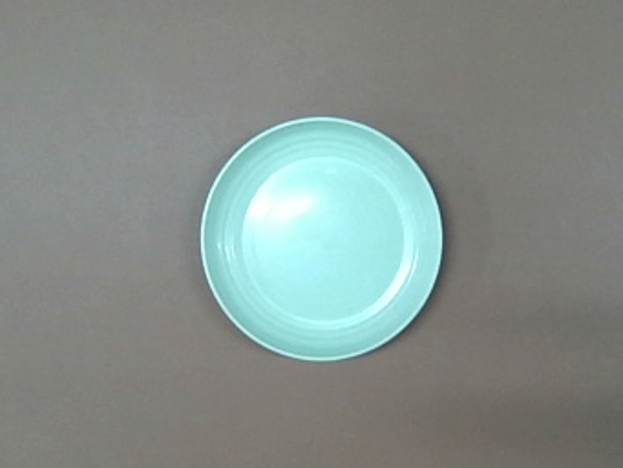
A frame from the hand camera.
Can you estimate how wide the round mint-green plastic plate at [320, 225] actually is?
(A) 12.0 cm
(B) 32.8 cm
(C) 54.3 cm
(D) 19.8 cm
D

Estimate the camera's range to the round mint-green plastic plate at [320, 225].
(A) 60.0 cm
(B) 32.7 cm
A

